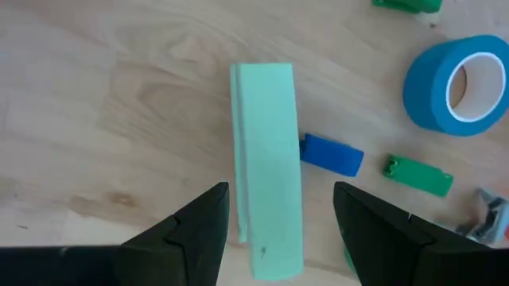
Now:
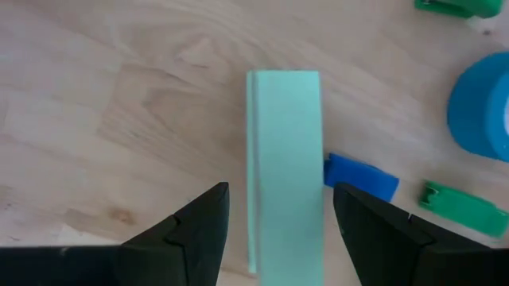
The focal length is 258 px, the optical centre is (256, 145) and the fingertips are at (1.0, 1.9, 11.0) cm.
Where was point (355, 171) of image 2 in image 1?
[327, 148]
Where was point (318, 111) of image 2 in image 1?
[293, 96]
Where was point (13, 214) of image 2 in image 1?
[19, 204]
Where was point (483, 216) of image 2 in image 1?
[433, 180]
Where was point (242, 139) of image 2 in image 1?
[229, 126]
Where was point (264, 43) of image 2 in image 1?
[245, 39]
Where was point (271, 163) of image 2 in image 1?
[256, 148]
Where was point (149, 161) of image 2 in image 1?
[146, 149]
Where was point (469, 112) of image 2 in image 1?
[419, 93]
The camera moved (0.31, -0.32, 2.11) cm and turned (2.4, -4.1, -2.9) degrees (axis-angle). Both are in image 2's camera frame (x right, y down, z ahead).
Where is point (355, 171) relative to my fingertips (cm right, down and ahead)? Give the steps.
Match in image 1: (327, 148)
Lens distortion: small
With the camera's turn undone = (327, 148) rotated by (-2.4, 4.1, 2.9) degrees = (347, 163)
Parallax in x = 347 - 355 = -8 px, too small to triangulate
Estimated depth ≈ 14.1 cm
Right of the camera = (x - centre x) × depth / focal length = (355 - 256) × 14.1 / 258 = 5.4 cm
Down from the camera = (y - centre y) × depth / focal length = (171 - 145) × 14.1 / 258 = 1.4 cm
Offset = (right, down, depth) - fingertips = (5.4, 1.4, 14.1) - (1.0, 1.9, 11.0) = (4.4, -0.5, 3.1) cm
Would the fingertips close on that exact spot? no
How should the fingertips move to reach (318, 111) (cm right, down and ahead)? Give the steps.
Match in image 1: (293, 96)
Lens distortion: small
With the camera's turn undone = (293, 96) rotated by (-2.4, 4.1, 2.9) degrees = (314, 109)
Parallax in x = 314 - 318 = -4 px, too small to triangulate
Estimated depth ≈ 11.2 cm
Right of the camera = (x - centre x) × depth / focal length = (318 - 256) × 11.2 / 258 = 2.7 cm
Down from the camera = (y - centre y) × depth / focal length = (111 - 145) × 11.2 / 258 = -1.5 cm
Offset = (right, down, depth) - fingertips = (2.7, -1.5, 11.2) - (1.0, 1.9, 11.0) = (1.7, -3.4, 0.2) cm
Would the fingertips close on that exact spot? no
